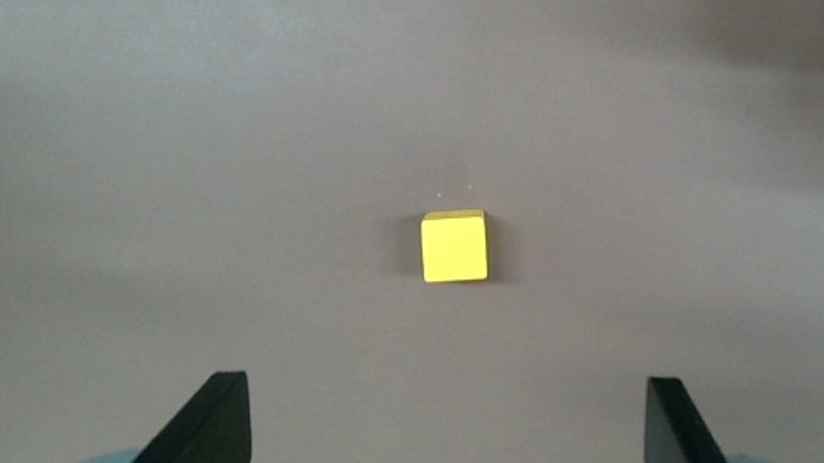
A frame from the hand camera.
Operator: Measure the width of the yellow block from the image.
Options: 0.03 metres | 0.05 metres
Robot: 0.05 metres
